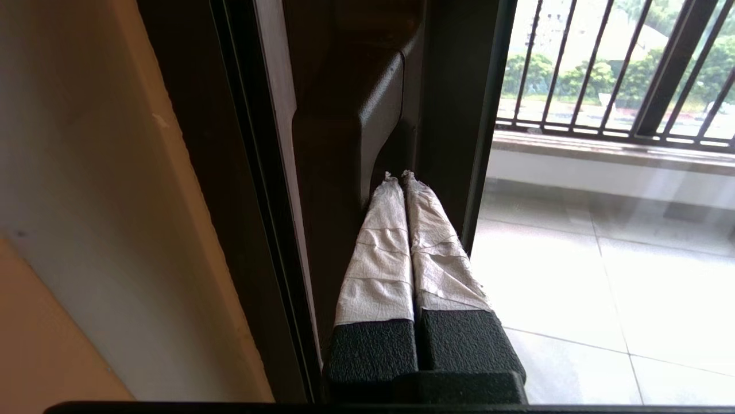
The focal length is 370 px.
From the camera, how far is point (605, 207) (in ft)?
5.476

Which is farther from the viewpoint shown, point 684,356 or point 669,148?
point 669,148

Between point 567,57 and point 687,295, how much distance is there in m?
0.990

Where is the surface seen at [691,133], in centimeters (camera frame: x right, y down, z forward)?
(134.7, -32.3, 156.1)

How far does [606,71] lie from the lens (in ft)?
4.849

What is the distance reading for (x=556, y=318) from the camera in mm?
1267

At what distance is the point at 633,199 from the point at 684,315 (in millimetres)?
557

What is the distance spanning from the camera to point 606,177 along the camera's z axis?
1606mm

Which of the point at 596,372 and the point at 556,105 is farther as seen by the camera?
the point at 556,105

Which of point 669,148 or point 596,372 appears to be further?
point 669,148

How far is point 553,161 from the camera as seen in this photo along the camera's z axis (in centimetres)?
162.0

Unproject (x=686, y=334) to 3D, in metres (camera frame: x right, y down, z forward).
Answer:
(1.041, 0.406, 1.225)

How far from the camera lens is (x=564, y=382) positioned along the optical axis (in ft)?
3.630

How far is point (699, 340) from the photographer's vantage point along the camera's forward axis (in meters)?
1.208

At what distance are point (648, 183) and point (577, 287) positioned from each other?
0.620 m

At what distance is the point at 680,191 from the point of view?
1.574 m

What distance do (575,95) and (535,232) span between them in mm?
593
